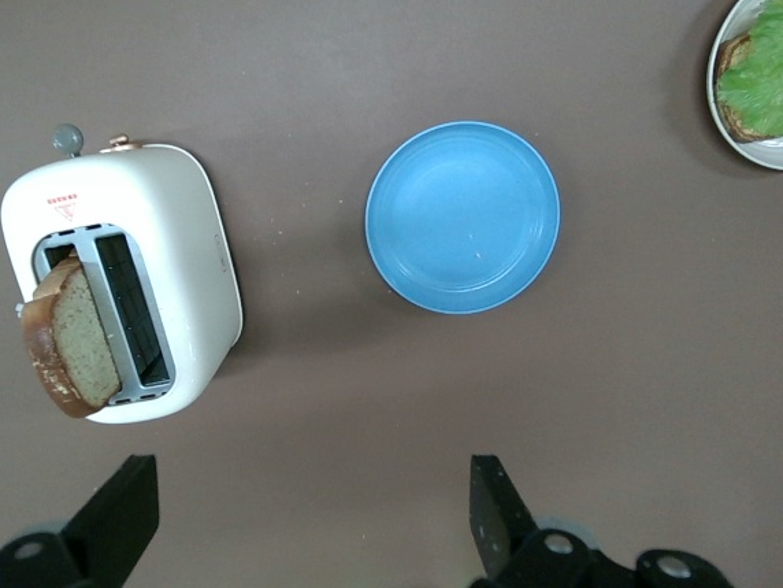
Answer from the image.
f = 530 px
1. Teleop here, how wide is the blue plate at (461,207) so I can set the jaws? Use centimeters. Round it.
20 centimeters wide.
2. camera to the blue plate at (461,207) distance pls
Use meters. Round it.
Approximately 0.55 meters.
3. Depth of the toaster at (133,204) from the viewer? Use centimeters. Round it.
40 centimeters.
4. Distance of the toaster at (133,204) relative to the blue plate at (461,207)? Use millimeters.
Roughly 319 millimeters in a straight line.
